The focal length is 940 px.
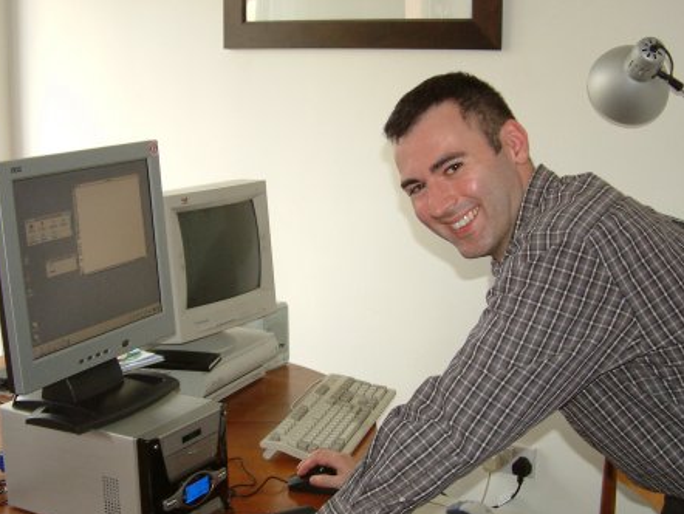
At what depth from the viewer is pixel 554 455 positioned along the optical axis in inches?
109

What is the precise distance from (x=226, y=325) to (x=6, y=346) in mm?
843

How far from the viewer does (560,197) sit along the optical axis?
1470 mm

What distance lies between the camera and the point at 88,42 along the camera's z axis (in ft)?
11.2

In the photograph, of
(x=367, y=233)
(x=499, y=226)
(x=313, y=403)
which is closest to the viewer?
(x=499, y=226)

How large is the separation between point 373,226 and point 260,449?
1.26 metres

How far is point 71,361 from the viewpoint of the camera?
61.5 inches

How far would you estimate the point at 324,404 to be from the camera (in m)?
2.01

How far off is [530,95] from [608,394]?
1.43 meters

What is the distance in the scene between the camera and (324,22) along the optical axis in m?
2.93

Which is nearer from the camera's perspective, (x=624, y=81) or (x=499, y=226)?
(x=499, y=226)

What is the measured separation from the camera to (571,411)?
61.4 inches

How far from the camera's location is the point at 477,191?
5.21 feet

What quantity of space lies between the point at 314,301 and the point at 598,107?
1289 mm

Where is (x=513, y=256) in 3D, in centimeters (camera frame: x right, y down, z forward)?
(25, 0, 136)

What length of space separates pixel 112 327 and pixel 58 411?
0.70ft

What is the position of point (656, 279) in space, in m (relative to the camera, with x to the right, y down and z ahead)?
(0.44, 0.03, 1.32)

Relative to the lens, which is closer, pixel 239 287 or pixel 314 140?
pixel 239 287

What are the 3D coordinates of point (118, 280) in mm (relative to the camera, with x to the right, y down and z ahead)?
(-405, 44, 1698)

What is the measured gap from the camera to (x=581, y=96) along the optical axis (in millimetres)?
2645

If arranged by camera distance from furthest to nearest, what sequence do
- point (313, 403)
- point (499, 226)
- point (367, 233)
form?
point (367, 233)
point (313, 403)
point (499, 226)

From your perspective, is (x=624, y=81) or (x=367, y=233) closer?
(x=624, y=81)

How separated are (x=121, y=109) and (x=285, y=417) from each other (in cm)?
176
